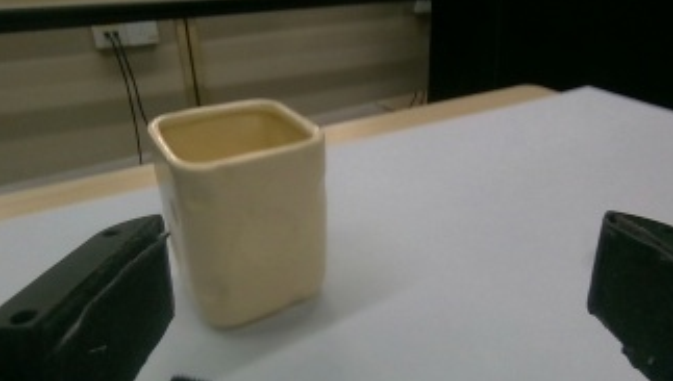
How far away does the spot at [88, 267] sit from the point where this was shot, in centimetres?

It's roughly 7.0 centimetres from the lens.

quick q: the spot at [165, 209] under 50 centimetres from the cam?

yep

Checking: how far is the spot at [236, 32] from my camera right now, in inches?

Estimated at 58.4 inches.

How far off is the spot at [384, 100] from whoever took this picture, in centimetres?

Somewhere near 192.9 centimetres.

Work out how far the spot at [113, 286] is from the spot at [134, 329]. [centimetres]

My estimate is 1.0 centimetres.

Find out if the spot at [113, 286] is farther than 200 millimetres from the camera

nope

